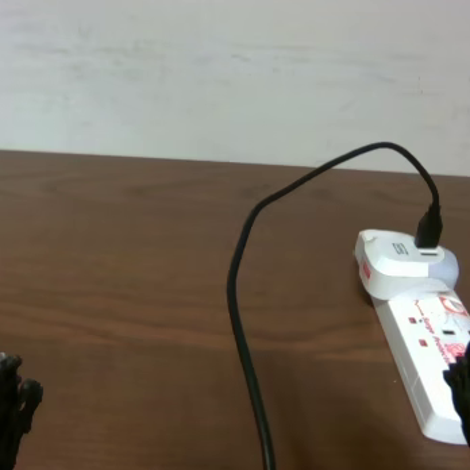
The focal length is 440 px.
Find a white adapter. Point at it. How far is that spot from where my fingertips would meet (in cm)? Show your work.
Where the fingertips would meet: at (224, 391), depth ≈ 9.5 cm
White adapter: at (408, 274), depth ≈ 34.9 cm
Ahead = object depth − fingertip depth = 34.9 − 9.5 = 25.4 cm
Right of the fingertips ≈ 14.6 cm
Down from the fingertips ≈ 0.1 cm
Straight-line distance = √(ahead² + right² + down²) = √(25.4² + 14.6² + 0.1²) = 29.3 cm
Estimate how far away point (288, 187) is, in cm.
55.1
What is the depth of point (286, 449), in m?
0.255
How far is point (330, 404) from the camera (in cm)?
28.3
